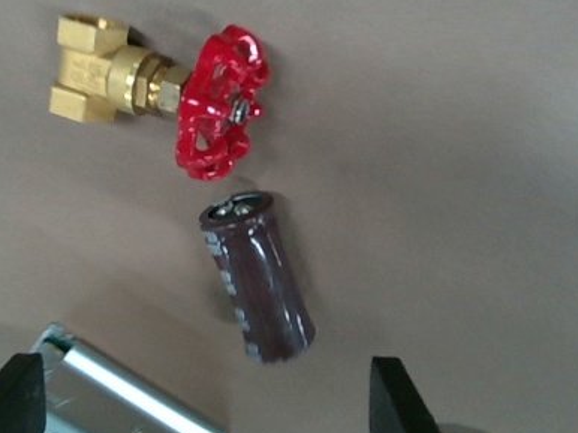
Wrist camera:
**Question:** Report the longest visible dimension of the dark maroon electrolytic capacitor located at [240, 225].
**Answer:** 65 millimetres.

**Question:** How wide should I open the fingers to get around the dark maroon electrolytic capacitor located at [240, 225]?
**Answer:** 26 millimetres.

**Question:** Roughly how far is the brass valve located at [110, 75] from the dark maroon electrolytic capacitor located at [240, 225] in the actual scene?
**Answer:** 69 millimetres.

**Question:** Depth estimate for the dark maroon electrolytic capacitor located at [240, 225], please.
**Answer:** 209 millimetres.

